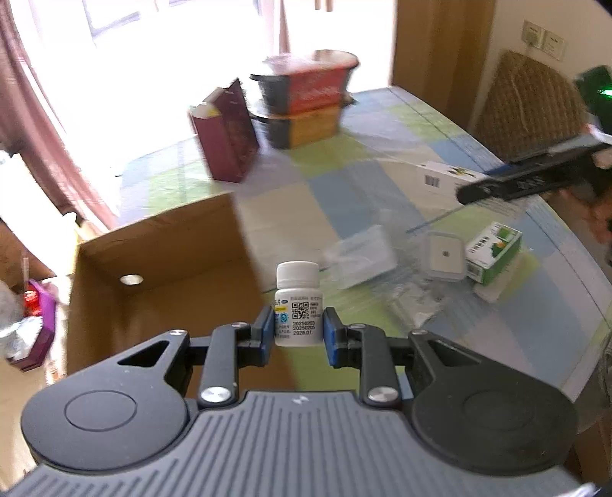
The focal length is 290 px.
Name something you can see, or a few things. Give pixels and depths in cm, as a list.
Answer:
- green-and-white carton (493, 252): 32.6 cm
- crumpled bag (415, 302): 34.1 cm
- square white lidded case (446, 258): 32.9 cm
- checked tablecloth (344, 199): 46.0 cm
- open cardboard box (153, 268): 34.2 cm
- small white pill bottle (297, 302): 14.4 cm

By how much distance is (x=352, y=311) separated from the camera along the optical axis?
13.60 inches

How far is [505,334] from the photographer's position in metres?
0.298

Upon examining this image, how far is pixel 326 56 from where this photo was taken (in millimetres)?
445

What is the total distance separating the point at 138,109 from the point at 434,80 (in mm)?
1554

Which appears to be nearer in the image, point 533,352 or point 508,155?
point 533,352

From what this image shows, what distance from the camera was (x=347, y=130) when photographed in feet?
1.901

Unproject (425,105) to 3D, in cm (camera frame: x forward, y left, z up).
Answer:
(65.4, -34.1, 37.9)

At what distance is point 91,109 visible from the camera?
119.8 centimetres

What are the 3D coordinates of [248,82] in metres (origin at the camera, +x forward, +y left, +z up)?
(0.436, 0.091, 0.283)

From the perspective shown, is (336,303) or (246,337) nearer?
(246,337)

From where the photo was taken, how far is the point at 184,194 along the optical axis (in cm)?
49.0

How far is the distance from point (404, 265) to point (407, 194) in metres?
0.147

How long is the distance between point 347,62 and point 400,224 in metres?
0.294

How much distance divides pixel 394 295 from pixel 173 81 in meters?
1.652

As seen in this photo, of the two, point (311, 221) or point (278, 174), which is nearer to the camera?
point (311, 221)

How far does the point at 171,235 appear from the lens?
0.312 m

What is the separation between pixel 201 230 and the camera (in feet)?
1.056
